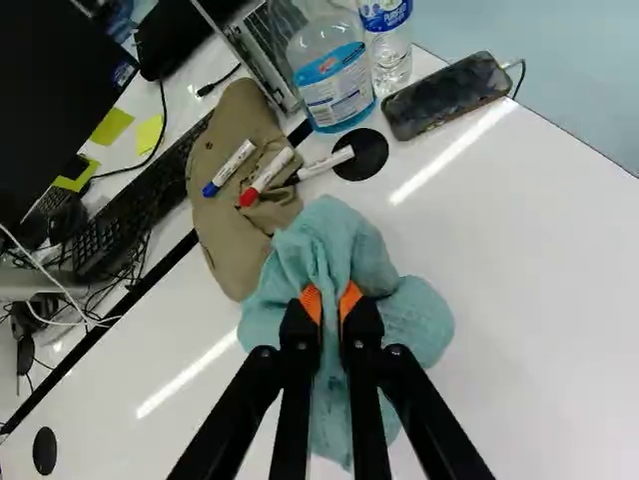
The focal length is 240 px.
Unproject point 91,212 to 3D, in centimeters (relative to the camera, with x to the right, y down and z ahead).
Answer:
(-54.7, -8.4, 54.2)

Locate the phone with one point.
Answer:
(445, 95)

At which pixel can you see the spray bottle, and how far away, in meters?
(333, 84), 0.308 meters

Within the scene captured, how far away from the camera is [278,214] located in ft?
1.164

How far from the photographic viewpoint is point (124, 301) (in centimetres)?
45.8

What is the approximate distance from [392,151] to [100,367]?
0.649 metres

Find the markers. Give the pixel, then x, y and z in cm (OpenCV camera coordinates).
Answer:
(268, 178), at (-8.9, -10.5, 35.4)

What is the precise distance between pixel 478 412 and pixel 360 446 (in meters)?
0.250

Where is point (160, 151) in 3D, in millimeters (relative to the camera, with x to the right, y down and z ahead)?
(-363, -211, 513)

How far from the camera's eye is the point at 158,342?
1.351 ft

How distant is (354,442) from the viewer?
8.5 cm

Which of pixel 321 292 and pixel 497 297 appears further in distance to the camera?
pixel 497 297

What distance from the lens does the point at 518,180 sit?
291mm

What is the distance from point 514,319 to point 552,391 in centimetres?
7.6

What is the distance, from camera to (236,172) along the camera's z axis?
40.2cm

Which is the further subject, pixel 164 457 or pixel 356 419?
pixel 164 457

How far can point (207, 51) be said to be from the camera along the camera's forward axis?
1.786 feet

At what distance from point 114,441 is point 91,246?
35.9cm

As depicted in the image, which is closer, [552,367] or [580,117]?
[552,367]

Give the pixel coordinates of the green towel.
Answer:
[338,245]

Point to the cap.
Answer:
(221, 226)

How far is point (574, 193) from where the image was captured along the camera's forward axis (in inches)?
10.63
